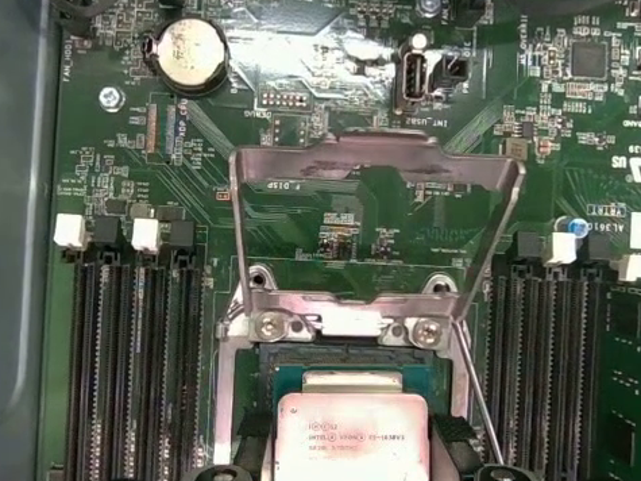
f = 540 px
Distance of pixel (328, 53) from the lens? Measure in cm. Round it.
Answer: 16 centimetres
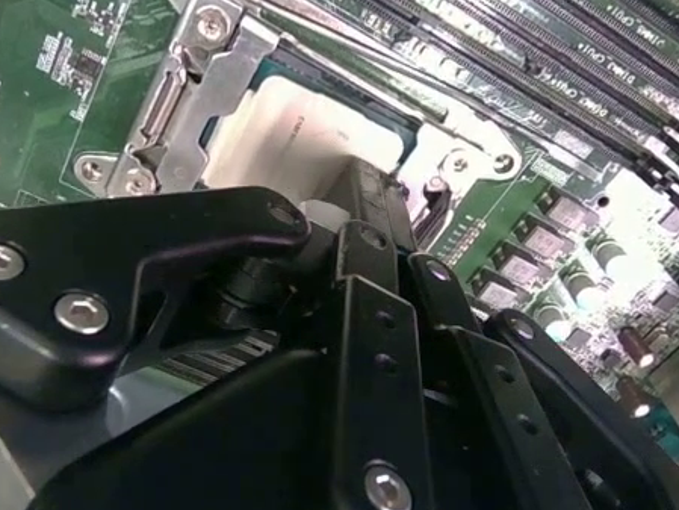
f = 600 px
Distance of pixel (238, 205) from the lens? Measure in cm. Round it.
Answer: 11 centimetres
